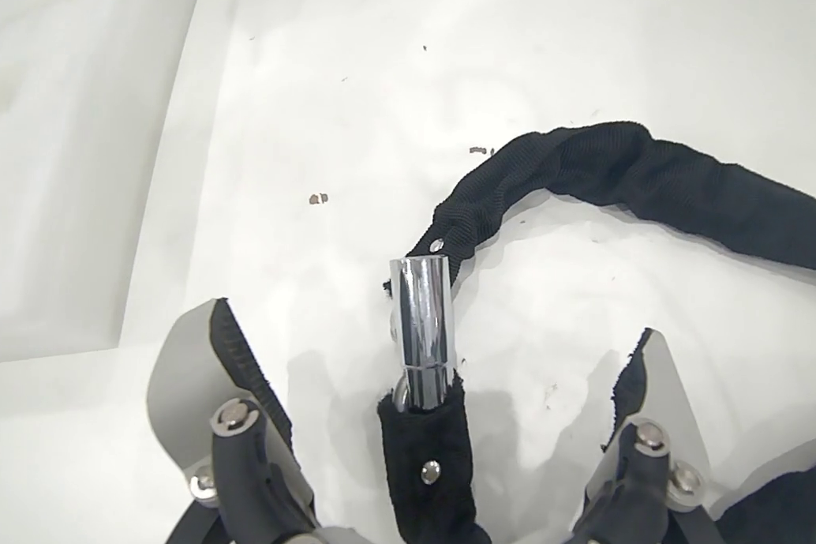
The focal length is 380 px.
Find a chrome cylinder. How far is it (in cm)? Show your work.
Location: (421, 282)
Edge pixels: (421, 257), (425, 410)
Apparent size = sqrt((425 - 421)^2 + (410 - 257)^2) = 153 px
True size ≈ 4.7 cm
Distance = focal length * true size / apparent size = 380 * 4.7 / 153 = 11.7 cm
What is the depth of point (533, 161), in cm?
14.9
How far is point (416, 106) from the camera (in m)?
0.19
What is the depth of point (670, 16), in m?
0.19
